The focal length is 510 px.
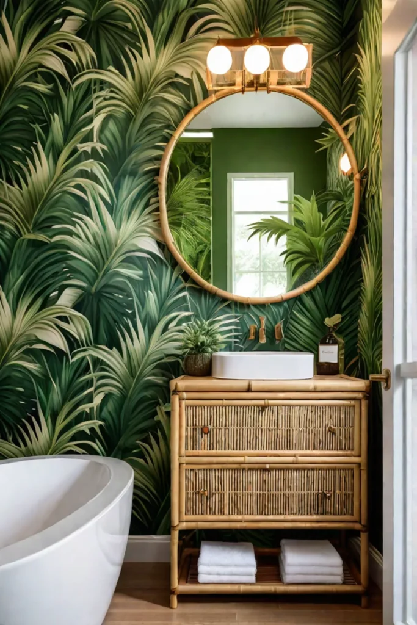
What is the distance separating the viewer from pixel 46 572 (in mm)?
1331

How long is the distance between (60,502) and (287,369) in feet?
3.55

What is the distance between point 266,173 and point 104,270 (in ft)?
3.00

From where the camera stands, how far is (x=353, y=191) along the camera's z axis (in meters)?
2.42

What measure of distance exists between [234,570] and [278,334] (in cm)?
104

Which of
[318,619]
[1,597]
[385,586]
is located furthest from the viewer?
[318,619]

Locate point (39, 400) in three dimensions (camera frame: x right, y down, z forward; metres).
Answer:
(-0.82, 0.43, 2.49)

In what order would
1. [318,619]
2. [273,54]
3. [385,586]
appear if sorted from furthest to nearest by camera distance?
1. [273,54]
2. [318,619]
3. [385,586]

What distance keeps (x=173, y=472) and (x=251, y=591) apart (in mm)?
555

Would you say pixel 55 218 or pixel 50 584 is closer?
pixel 50 584

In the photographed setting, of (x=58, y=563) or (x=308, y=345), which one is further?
(x=308, y=345)

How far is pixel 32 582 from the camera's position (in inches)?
51.2

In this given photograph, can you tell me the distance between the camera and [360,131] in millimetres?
2381

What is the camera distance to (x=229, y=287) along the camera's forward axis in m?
2.48

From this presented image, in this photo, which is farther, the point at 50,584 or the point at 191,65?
the point at 191,65

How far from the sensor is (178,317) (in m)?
2.49

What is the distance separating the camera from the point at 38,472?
84.7 inches

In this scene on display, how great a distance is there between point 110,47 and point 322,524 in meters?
2.36

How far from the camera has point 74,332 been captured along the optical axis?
249 cm

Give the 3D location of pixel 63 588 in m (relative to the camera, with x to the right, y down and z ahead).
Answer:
(-0.40, 0.75, 1.40)

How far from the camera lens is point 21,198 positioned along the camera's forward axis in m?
2.50

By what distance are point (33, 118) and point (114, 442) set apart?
5.37 ft

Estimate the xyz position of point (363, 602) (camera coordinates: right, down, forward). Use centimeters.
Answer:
(61, 114, 202)
